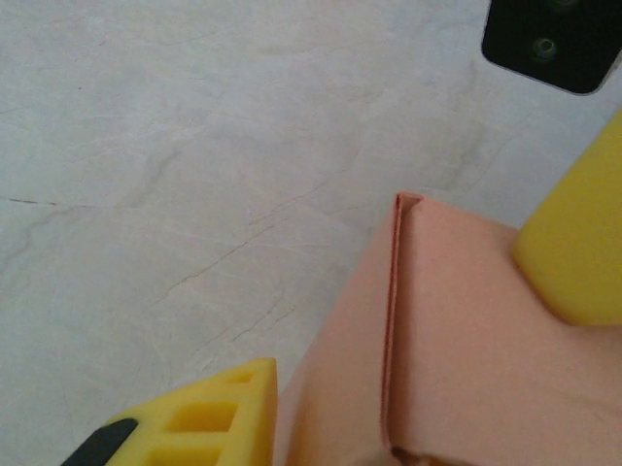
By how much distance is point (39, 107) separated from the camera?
19.0 centimetres

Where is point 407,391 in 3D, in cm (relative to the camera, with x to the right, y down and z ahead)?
(1.7, 2.7, 6.4)

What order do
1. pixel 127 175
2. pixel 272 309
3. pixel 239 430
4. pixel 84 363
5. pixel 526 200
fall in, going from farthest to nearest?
pixel 526 200, pixel 127 175, pixel 272 309, pixel 84 363, pixel 239 430

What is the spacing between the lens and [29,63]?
0.207 metres

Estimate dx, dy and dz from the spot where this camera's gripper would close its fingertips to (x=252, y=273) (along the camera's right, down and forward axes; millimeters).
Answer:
(-23, -19, 69)

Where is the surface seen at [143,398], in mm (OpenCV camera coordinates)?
(-53, 54, 125)

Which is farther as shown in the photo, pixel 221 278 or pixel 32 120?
pixel 32 120

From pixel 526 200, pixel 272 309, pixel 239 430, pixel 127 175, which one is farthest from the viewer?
pixel 526 200

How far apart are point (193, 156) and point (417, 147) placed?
0.453ft

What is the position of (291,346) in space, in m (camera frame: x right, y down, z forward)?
(-0.006, 0.043, 0.147)

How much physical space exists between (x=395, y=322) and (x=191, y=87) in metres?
0.203

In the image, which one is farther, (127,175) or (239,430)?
(127,175)

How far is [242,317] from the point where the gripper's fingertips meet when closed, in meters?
0.062

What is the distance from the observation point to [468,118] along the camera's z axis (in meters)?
0.278

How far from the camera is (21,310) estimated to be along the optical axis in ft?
0.433

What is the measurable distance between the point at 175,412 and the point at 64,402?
0.078m

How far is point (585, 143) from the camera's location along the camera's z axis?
0.298 meters

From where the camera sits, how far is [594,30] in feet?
0.376

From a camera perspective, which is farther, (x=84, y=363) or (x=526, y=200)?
(x=526, y=200)

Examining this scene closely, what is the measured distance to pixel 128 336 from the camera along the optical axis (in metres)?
0.135

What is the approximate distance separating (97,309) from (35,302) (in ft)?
0.069

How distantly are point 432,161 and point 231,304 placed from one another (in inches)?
6.15

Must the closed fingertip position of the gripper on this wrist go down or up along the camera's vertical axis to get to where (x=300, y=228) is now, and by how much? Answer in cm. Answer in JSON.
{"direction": "up", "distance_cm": 3.8}

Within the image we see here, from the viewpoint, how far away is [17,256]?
0.469 ft

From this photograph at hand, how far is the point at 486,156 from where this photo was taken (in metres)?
0.254

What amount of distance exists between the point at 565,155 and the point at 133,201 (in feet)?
0.962

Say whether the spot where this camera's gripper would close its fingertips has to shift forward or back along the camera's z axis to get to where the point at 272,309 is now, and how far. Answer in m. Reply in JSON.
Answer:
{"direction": "forward", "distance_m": 0.061}
